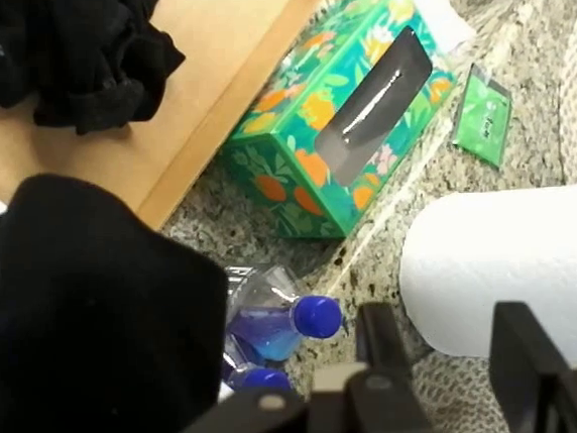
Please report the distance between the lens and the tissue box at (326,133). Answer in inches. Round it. Estimated at 25 inches.
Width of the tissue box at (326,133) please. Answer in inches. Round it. Approximately 5 inches.
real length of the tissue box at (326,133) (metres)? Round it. around 0.23 metres
